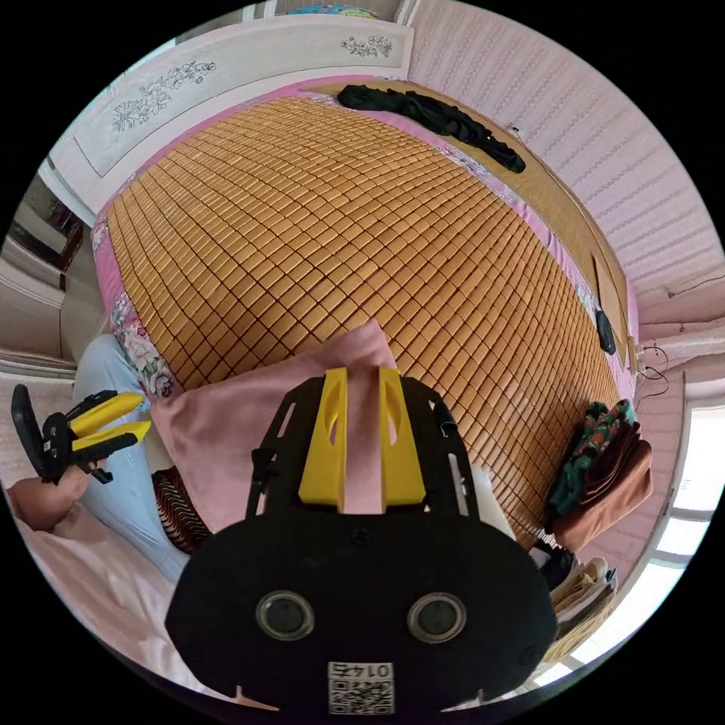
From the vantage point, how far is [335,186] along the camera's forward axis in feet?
1.059

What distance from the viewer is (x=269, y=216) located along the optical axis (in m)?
0.299

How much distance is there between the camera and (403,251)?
1.087 ft

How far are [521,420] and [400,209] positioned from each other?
0.471 metres

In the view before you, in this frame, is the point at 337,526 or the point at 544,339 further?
the point at 544,339

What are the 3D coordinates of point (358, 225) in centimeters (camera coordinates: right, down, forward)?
(-1.0, -25.3, 32.2)

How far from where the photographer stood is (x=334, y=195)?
1.051 ft

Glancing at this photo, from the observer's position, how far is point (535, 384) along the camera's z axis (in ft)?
1.154

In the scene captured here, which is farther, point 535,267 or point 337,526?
point 535,267

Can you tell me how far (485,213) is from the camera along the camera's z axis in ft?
1.241

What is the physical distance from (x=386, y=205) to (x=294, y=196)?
175 mm

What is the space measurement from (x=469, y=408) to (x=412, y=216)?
1.209ft

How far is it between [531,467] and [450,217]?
1.807ft

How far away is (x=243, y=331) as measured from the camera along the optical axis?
10.93 inches

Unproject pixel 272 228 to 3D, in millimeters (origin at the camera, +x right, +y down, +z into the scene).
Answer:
(-157, -242, 297)

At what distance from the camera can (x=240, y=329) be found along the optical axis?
10.91 inches

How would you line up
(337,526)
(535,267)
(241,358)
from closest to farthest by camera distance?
(337,526) < (241,358) < (535,267)

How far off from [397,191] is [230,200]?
13.39 inches

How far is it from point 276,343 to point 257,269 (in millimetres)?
127

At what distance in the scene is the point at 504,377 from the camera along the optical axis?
33.8 cm

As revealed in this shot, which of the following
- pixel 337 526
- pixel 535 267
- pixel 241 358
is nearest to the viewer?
pixel 337 526

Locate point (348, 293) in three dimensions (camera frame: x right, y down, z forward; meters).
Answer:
(-0.024, -0.116, 0.309)
